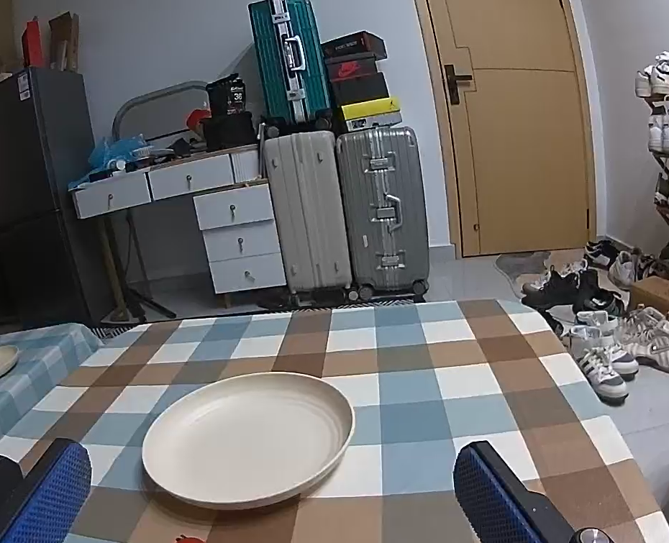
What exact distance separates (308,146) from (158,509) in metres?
2.096

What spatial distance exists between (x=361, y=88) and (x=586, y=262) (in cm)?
175.0

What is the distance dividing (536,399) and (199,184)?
2.005m

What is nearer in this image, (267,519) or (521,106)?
(267,519)

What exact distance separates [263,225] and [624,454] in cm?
209.8

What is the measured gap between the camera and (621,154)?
264.7 centimetres

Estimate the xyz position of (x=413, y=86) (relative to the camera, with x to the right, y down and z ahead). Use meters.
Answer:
(0.564, -1.253, 2.782)

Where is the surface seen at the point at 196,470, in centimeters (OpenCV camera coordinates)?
(-12.4, 18.1, 35.9)

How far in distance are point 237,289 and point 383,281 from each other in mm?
820

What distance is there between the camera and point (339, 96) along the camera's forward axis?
7.952 feet

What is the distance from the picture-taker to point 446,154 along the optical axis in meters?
2.951

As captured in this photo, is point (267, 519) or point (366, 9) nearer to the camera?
point (267, 519)

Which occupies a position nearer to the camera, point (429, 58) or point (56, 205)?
point (56, 205)

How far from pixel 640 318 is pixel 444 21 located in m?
2.344

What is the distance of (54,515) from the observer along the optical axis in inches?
2.93

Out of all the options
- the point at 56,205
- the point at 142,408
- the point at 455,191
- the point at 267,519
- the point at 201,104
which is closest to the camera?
the point at 267,519

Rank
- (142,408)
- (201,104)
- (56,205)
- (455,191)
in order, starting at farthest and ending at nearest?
(455,191) > (201,104) > (56,205) > (142,408)

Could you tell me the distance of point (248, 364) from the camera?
56.7cm

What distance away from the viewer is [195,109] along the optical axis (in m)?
2.481

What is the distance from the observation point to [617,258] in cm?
231.1

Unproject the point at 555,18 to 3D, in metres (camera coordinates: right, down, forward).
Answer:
(1.749, -1.964, 2.667)

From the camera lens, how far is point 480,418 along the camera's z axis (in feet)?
1.322

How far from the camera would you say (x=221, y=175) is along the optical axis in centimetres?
213.6
